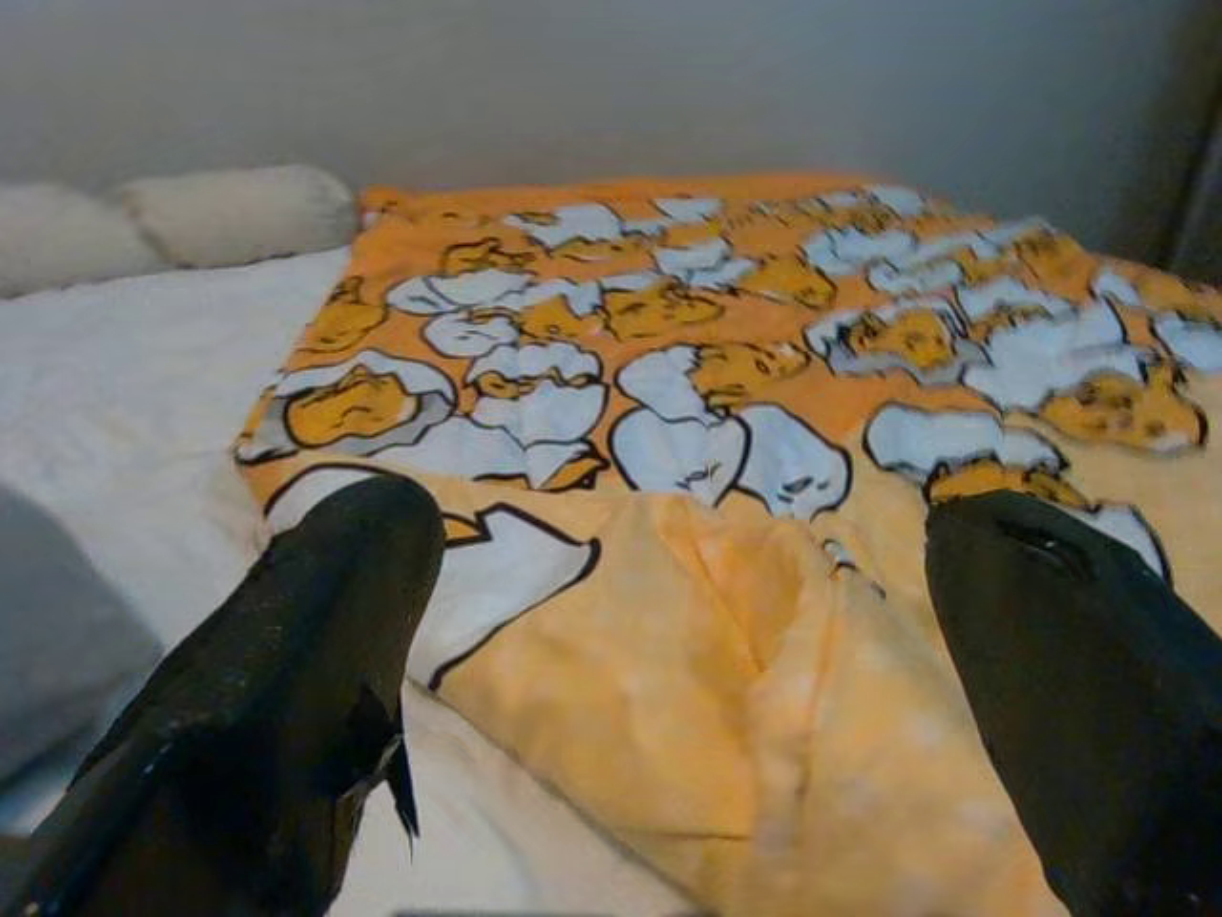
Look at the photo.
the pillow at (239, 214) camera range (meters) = 0.990
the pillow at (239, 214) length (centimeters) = 26.0
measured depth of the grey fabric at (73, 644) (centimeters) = 32.3
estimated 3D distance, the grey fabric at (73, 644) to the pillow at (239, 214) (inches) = 32.1
